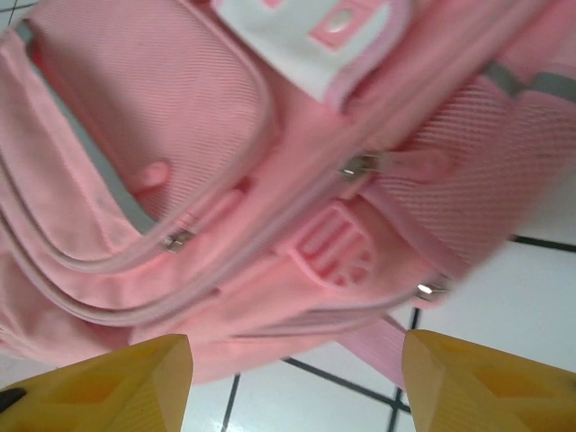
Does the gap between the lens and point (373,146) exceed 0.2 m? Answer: No
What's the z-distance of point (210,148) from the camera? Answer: 0.193 m
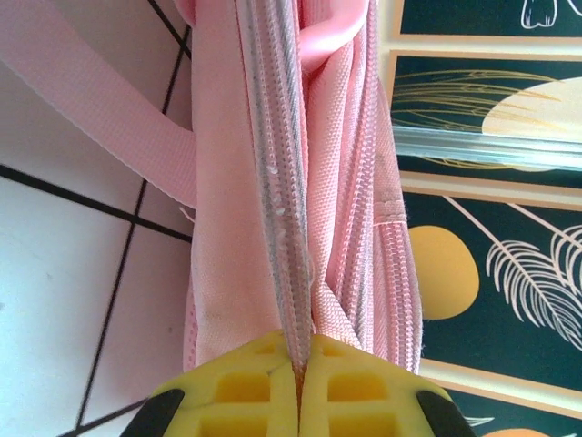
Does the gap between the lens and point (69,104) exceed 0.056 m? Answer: Yes
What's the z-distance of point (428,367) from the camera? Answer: 0.646 m
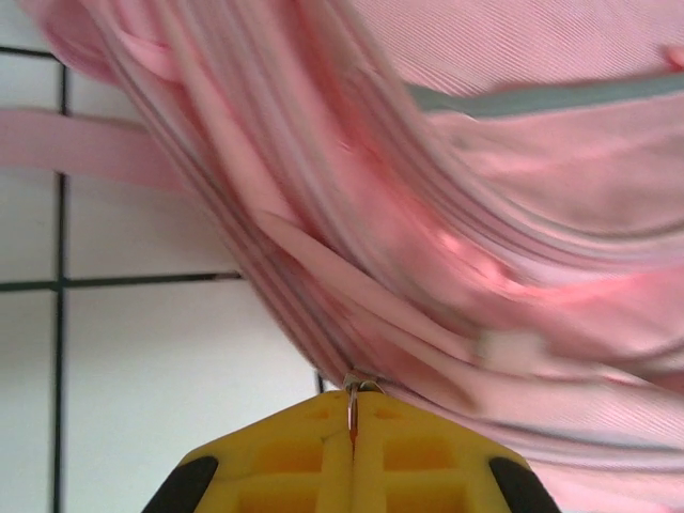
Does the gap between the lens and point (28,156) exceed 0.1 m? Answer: Yes
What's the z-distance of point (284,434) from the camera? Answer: 0.071 m
